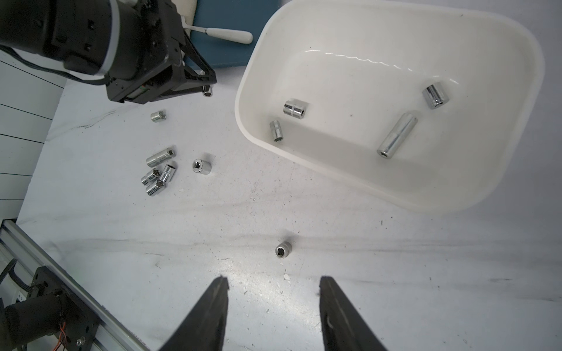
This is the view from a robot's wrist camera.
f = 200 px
**Would you say the storage box at x=359, y=100 lies more than 10 cm from where the camera is? Format: JSON**
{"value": true}

**quick q: the spot at pixel x=436, y=335 farther from cam than the spot at pixel x=52, y=315? Format: JSON**
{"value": false}

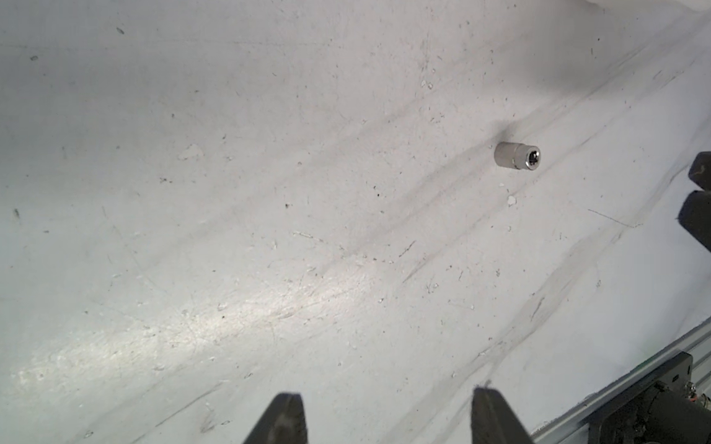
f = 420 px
**Would you say the socket at x=516, y=155 lies more than 60 cm from where the camera is? Format: JSON**
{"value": false}

**quick q: the spot at pixel x=260, y=426 farther from cam than the spot at pixel x=425, y=239? Format: JSON**
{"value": false}

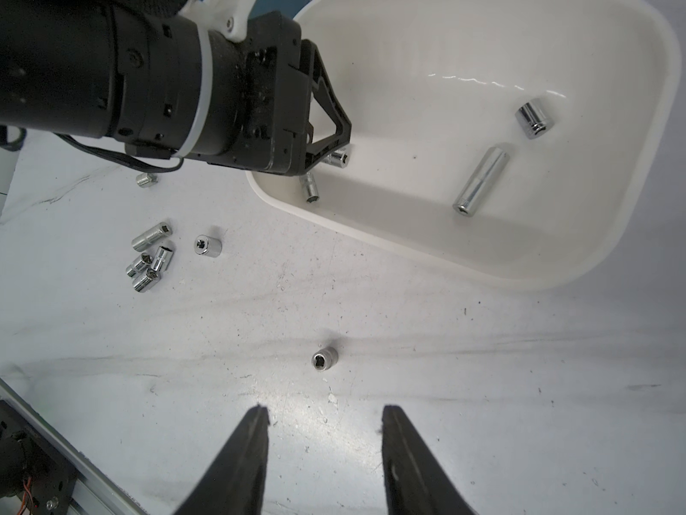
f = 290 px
**Would you say the lone socket at x=326, y=358 lies more than 40 cm from where the camera is? Format: JSON**
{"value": false}

**quick q: the spot at pixel x=171, y=390 farther from cam than the spot at pixel x=494, y=497? Format: JSON**
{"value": true}

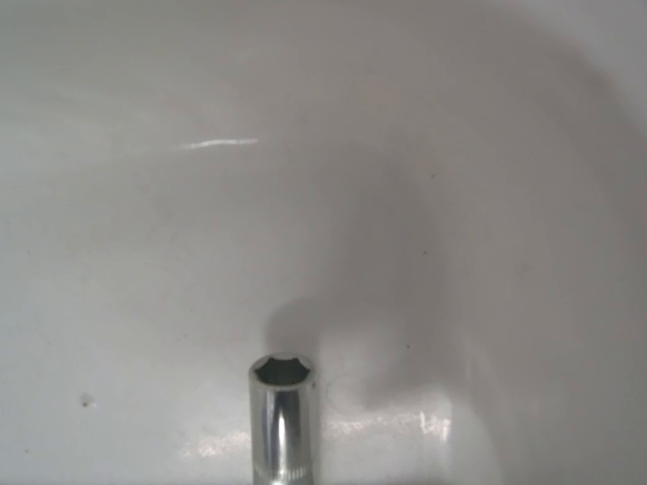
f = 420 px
**Would you say the spot at pixel x=269, y=257 lies more than 4.9 cm from where the camera is? Format: JSON**
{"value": true}

**quick q: the spot at pixel x=113, y=411 farther from cam than the spot at pixel x=237, y=113? Format: JSON**
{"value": true}

